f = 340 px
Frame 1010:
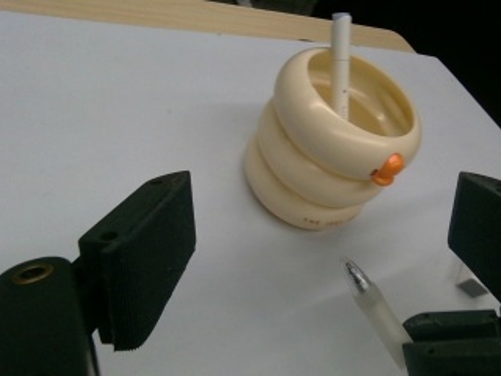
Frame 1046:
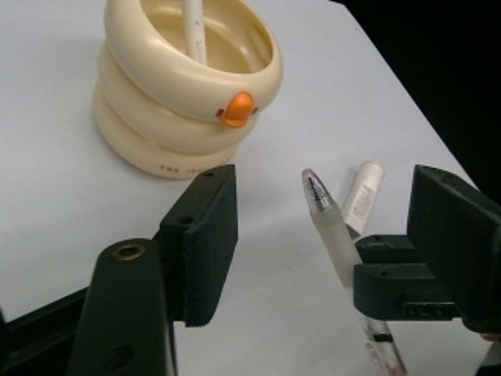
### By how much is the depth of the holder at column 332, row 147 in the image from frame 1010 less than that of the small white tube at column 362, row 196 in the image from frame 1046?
12.0 cm

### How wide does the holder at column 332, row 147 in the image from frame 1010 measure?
roughly 9.0 cm

